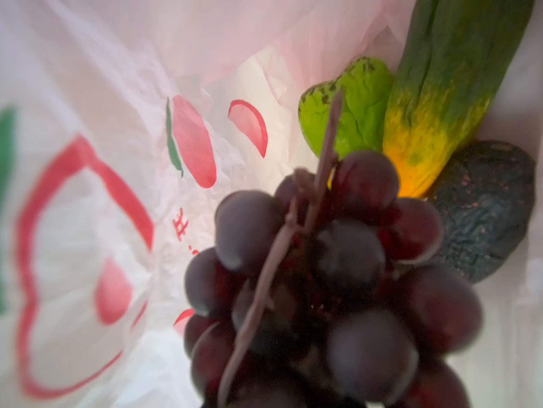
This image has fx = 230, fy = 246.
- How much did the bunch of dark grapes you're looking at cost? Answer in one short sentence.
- I can't tell what the grapes cost from this photo.
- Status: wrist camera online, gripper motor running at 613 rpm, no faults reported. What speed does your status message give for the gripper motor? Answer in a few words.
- 613 rpm
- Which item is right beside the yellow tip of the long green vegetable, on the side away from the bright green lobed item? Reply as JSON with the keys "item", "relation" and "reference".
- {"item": "dark bumpy avocado", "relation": "next to", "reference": "yellow tip of the long green vegetable"}
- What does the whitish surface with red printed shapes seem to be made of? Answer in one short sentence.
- It seems to be made of thin plastic, like a shopping bag.
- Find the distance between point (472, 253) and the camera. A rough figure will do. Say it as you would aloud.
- Twelve centimetres.
